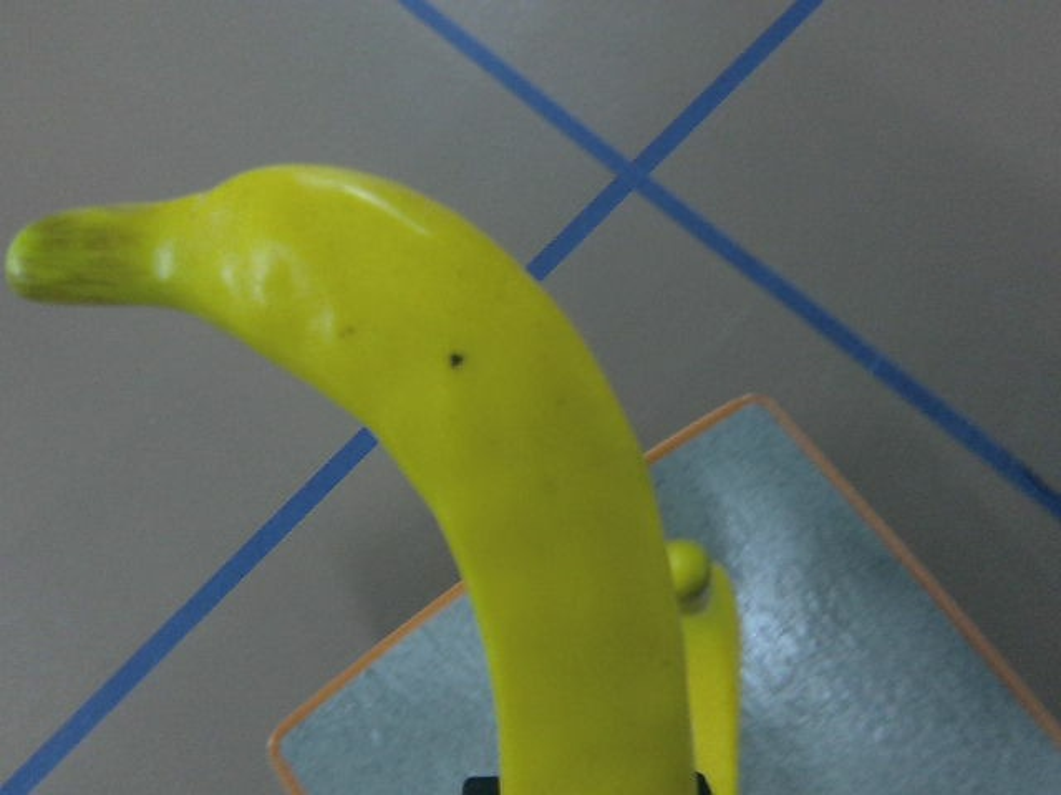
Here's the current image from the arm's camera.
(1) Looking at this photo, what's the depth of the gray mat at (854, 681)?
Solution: 26 centimeters, roughly.
